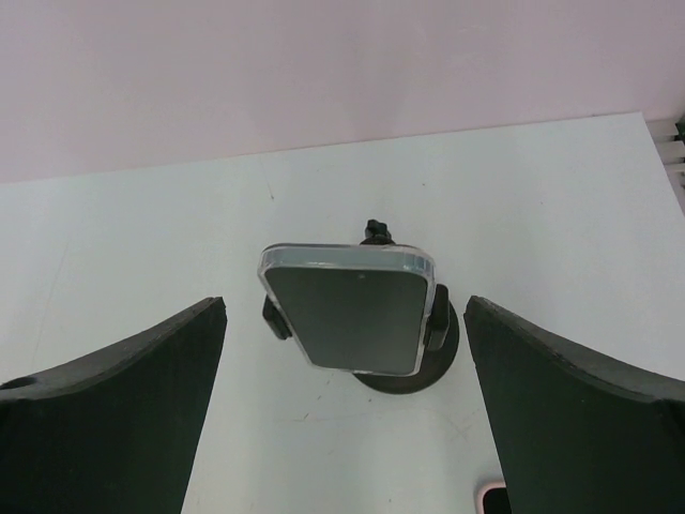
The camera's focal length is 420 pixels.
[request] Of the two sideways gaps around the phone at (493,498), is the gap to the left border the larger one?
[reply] Yes.
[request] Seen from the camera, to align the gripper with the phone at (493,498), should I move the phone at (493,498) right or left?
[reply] Left.
